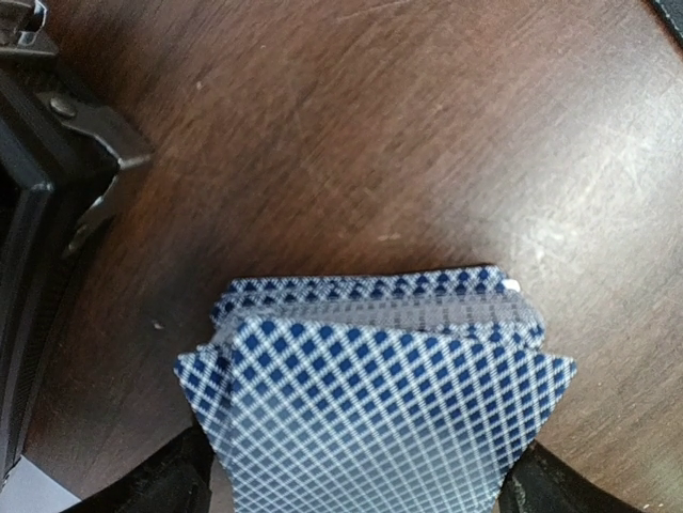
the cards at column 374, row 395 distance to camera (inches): 2.2
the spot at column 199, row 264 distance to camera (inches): 2.8
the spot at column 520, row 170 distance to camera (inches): 2.5
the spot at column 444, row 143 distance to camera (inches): 2.4
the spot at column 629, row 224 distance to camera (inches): 2.6
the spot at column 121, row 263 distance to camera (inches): 2.8
